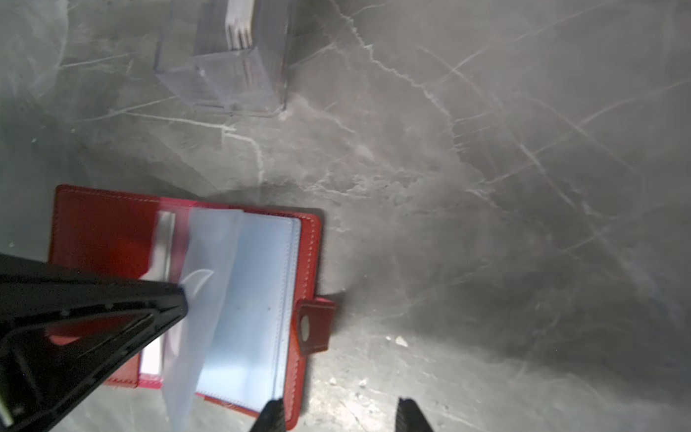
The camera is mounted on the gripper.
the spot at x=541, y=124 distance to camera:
6.1 inches
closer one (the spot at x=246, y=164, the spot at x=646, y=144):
the spot at x=646, y=144
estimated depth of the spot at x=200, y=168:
7.9 inches
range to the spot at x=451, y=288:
6.3 inches
